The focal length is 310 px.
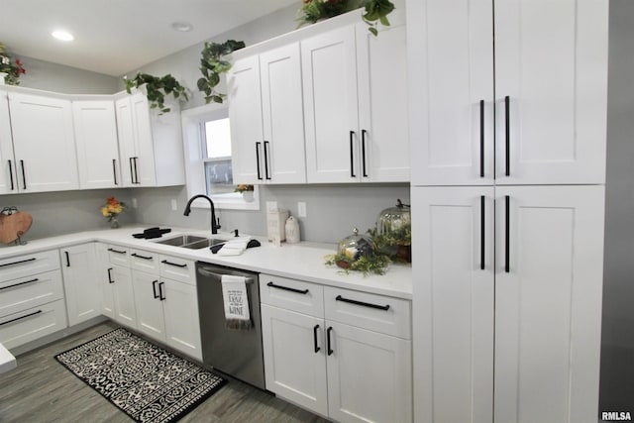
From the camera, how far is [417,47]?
1.34 metres

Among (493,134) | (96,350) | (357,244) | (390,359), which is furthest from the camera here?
(96,350)

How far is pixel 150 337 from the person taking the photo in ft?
9.64

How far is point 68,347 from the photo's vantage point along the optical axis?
2936 mm

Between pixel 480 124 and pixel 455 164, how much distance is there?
18cm

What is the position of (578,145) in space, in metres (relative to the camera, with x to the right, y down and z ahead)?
(0.92, -0.23, 1.11)

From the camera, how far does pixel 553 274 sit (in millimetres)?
1191

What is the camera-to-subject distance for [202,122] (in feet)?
11.1

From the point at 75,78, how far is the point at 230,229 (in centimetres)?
262

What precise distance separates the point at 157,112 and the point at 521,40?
10.3 feet

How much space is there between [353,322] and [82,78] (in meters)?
4.17

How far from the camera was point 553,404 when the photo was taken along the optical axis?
123 cm

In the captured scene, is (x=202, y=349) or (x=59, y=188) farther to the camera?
(x=59, y=188)

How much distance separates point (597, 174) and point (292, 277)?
143 cm

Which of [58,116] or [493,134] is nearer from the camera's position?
[493,134]

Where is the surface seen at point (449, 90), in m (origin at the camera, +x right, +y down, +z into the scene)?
(0.55, -0.50, 1.30)

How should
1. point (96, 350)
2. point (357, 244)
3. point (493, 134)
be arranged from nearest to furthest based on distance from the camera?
point (493, 134), point (357, 244), point (96, 350)

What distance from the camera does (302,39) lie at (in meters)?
2.06

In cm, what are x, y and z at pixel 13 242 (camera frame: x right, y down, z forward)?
(-298, 30, 309)

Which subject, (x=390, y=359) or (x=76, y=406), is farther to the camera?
(x=76, y=406)

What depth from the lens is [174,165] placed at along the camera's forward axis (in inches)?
133

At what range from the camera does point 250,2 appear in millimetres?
2422

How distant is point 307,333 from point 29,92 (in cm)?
348
